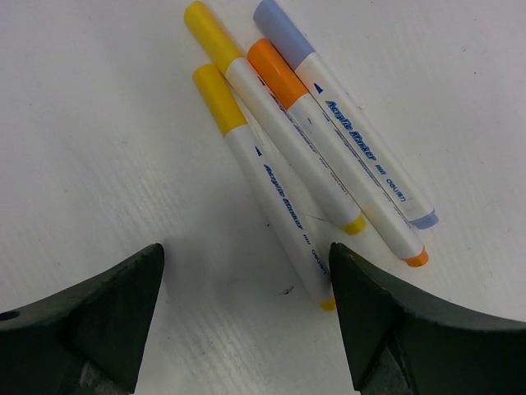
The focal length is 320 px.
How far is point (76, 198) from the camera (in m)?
0.151
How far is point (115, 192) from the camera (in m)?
0.150
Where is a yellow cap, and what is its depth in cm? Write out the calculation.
Position in the image: (203, 24)
Opposite edges: (200, 44), (223, 27)
Size in the image = sqrt((223 - 200)^2 + (44 - 27)^2) = 29 px
Real size ≈ 1.3 cm
Depth = focal length * real size / size in the image = 320 * 1.3 / 29 = 14.3 cm
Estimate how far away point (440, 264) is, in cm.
15.0
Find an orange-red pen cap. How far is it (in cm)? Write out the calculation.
Position in the image: (264, 57)
Opposite edges: (254, 44), (297, 100)
Size in the image = sqrt((297 - 254)^2 + (100 - 44)^2) = 71 px
Real size ≈ 3.0 cm
Depth = focal length * real size / size in the image = 320 * 3.0 / 71 = 13.5 cm
